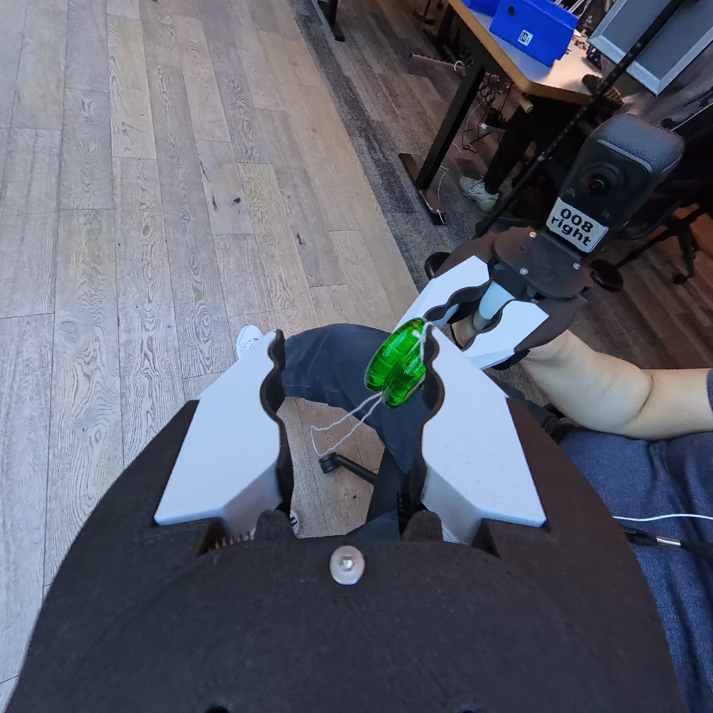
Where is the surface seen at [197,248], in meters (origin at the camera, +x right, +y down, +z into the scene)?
(-0.627, -0.424, 1.176)

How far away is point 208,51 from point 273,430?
2608 mm

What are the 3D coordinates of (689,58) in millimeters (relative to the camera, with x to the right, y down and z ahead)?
(807, -722, 725)

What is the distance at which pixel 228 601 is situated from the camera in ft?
0.151

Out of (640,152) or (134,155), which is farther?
(134,155)

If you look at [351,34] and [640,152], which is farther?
[351,34]

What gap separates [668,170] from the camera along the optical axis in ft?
0.514

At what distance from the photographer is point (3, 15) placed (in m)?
1.441

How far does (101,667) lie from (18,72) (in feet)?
7.619

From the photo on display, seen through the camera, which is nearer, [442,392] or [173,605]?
[173,605]

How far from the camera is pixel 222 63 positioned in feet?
5.699

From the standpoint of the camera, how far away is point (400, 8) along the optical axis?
2.918m

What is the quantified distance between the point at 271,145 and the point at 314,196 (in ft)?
1.274

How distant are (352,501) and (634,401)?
0.798m

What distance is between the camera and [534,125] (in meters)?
1.278

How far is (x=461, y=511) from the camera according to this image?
0.064 metres

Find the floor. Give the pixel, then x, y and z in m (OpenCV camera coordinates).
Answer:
(154, 193), at (-0.833, -0.674, 1.235)

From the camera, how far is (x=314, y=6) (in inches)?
94.76
